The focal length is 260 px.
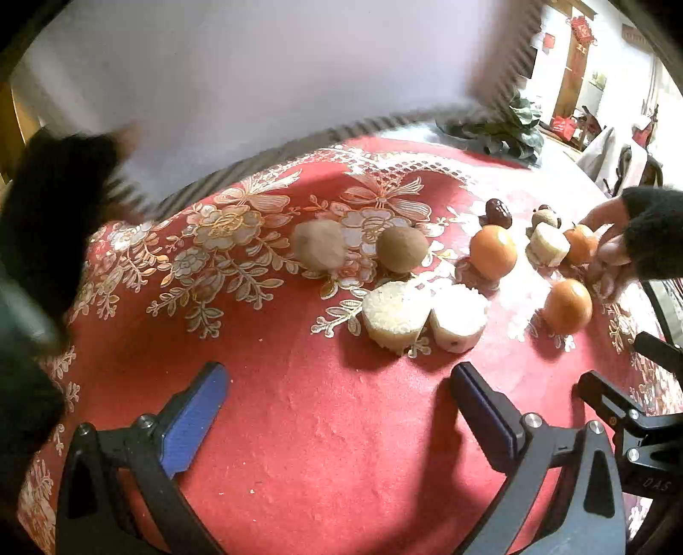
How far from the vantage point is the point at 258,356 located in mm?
117

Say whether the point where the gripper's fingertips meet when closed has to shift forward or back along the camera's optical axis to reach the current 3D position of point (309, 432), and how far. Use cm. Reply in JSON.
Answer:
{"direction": "back", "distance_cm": 3.3}

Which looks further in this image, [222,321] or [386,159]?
[386,159]

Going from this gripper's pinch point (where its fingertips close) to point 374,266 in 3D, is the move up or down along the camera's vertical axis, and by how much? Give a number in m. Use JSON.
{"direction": "up", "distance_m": 0.046}

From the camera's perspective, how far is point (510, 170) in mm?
243

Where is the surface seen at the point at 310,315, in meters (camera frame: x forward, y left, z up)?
(0.131, 0.015, -0.014)

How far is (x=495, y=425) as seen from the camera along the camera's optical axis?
6.6 centimetres

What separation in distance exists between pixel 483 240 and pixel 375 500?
0.14 m

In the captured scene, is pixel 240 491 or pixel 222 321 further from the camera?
pixel 222 321

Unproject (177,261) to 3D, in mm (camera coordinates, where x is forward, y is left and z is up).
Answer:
(153, 110, 17)

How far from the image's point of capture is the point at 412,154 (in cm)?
24.1

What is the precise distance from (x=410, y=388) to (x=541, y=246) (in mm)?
143

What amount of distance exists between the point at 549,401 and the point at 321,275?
0.488ft

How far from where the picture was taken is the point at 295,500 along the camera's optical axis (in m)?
0.08

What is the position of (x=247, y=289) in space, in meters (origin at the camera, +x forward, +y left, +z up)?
(0.140, 0.051, -0.002)

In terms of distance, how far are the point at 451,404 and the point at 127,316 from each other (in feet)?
0.63

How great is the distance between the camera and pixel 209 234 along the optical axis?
168 mm

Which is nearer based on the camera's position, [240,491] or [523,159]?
[240,491]

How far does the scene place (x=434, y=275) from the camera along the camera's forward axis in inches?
5.75

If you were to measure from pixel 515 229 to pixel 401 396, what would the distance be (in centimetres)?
16.5

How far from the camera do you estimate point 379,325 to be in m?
0.11

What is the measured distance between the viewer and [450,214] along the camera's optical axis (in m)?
0.18

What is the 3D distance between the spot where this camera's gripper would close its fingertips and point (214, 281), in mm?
85

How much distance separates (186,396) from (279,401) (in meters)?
0.04

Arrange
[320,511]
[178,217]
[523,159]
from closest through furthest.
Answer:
[320,511] < [178,217] < [523,159]

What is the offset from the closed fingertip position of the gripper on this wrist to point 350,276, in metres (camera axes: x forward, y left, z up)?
(0.015, -0.006, 0.041)

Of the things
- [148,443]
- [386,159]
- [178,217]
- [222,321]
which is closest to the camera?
[148,443]
